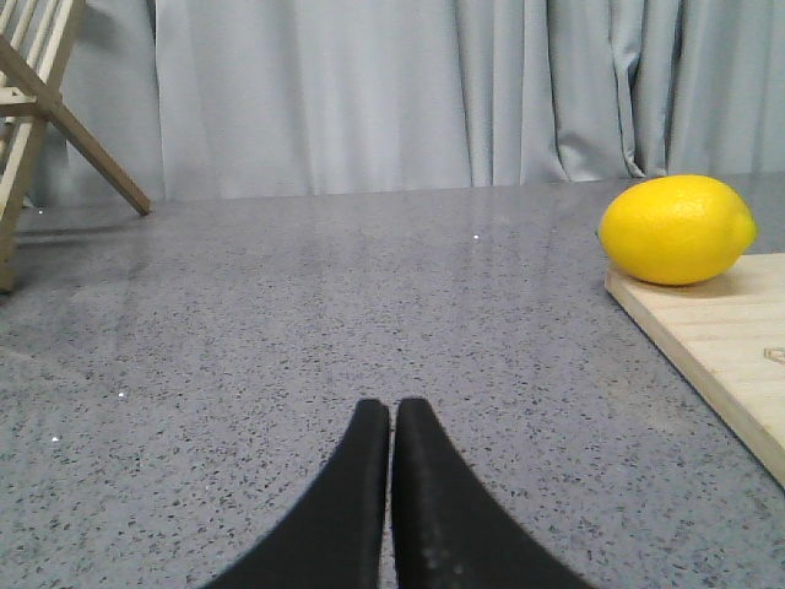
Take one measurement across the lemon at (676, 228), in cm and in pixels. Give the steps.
True size ≈ 6.6 cm
Edge pixels: (663, 176), (690, 282)
Size in pixels = √((690 − 663)² + (282 − 176)²) = 109 px
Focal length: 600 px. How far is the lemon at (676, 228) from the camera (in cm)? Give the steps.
Depth = focal length × true size / size in pixels = 600 × 6.6 / 109 = 36.3 cm
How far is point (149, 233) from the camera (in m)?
0.62
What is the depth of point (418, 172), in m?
0.74
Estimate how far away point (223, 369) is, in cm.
34.8
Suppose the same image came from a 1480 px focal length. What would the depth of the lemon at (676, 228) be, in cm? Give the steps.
Depth = focal length × true size / size in pixels = 1480 × 6.6 / 109 = 89.6 cm
